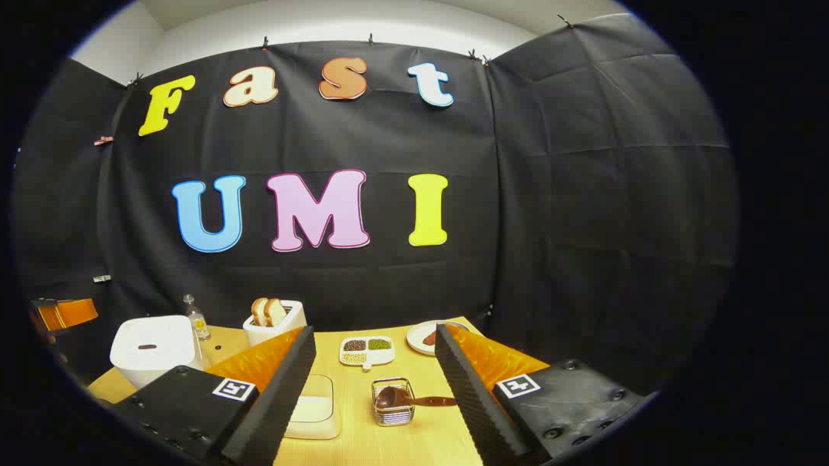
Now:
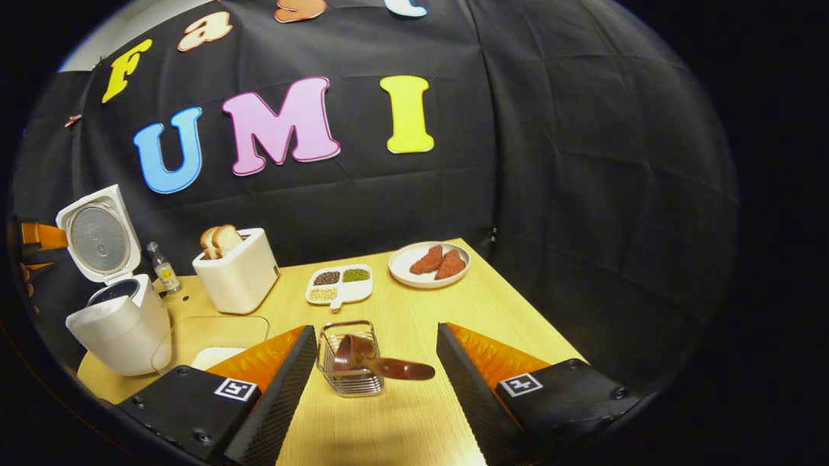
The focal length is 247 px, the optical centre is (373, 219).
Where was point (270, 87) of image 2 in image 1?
[313, 173]
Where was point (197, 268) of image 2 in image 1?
[248, 331]
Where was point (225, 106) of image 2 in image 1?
[269, 183]
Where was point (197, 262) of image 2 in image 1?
[248, 326]
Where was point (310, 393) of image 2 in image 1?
[355, 425]
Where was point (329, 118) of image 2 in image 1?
[363, 211]
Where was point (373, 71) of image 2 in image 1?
[403, 167]
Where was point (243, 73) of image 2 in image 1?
[288, 150]
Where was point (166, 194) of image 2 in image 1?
[203, 252]
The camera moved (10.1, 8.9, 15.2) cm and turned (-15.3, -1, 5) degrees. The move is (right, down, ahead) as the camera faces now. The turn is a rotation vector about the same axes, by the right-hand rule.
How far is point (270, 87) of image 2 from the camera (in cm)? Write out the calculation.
In image 1: (313, 173)
Lens distortion: too large to triangulate
Depth by eye ≈ 62.4 cm
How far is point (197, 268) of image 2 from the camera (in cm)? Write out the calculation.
In image 1: (248, 331)
Lens distortion: too large to triangulate
Depth by eye ≈ 43.3 cm
